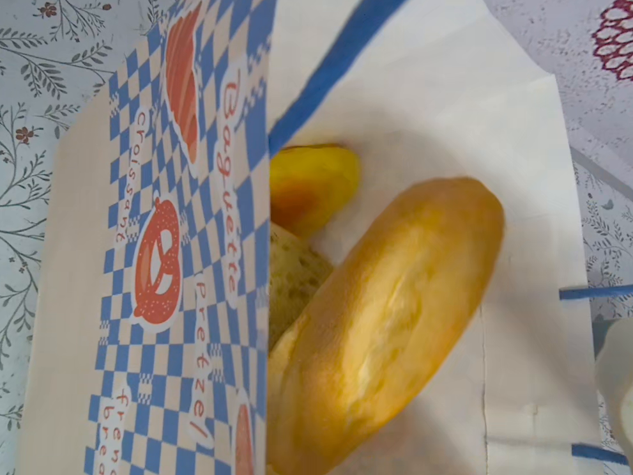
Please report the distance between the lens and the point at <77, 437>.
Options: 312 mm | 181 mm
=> 181 mm
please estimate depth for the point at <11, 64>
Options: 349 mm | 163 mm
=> 349 mm
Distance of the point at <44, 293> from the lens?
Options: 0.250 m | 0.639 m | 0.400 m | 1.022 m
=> 0.250 m
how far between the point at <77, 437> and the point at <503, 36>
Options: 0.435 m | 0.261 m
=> 0.261 m
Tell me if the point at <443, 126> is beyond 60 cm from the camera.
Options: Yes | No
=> No
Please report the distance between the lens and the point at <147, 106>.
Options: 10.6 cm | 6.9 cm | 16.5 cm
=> 16.5 cm
